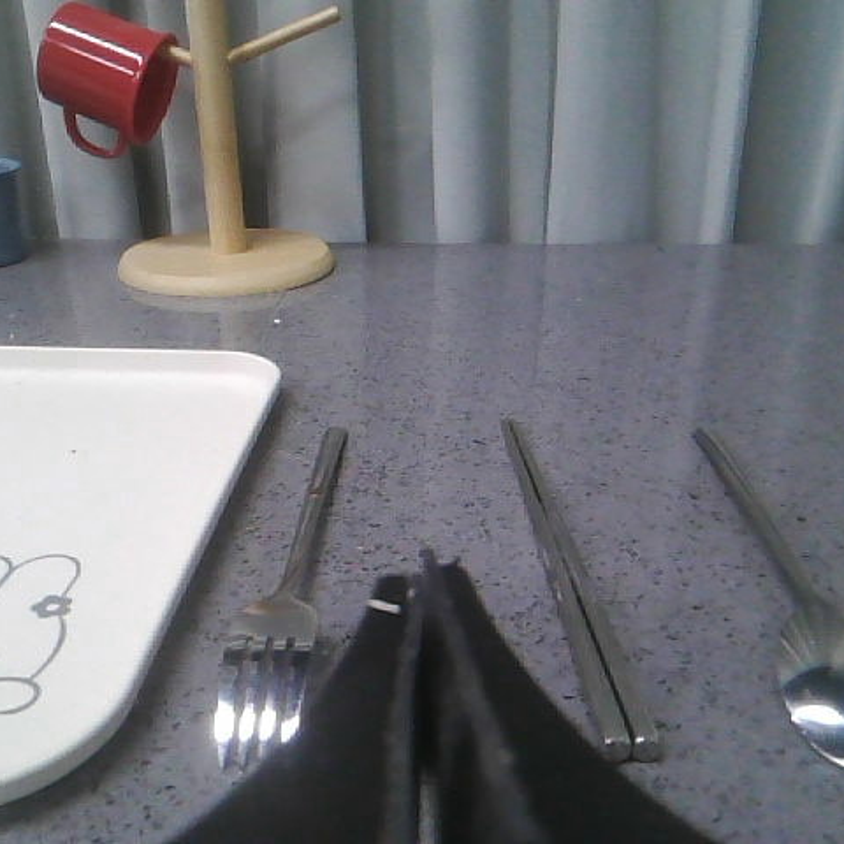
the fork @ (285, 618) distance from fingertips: 13 centimetres
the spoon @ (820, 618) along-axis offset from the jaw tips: 12 centimetres
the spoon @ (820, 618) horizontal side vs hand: right
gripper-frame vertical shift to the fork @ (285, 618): down by 7 centimetres
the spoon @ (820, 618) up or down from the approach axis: down
